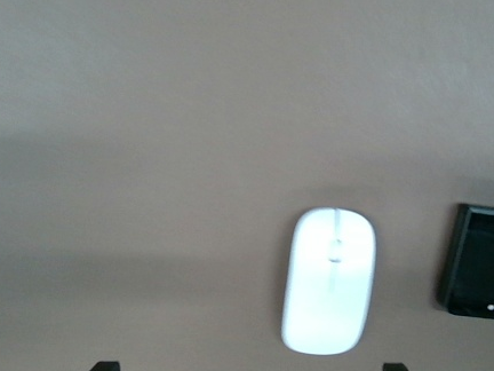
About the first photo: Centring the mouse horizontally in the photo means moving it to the left.
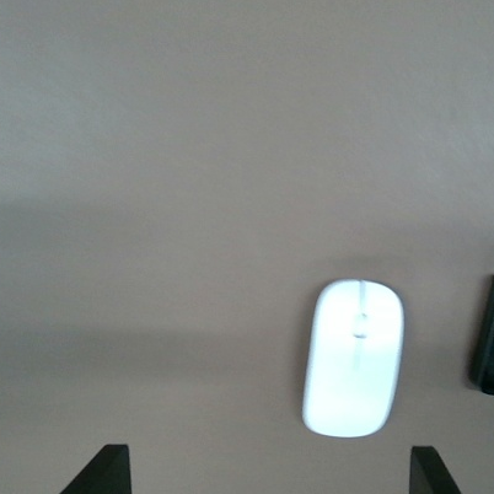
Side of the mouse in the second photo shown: right.
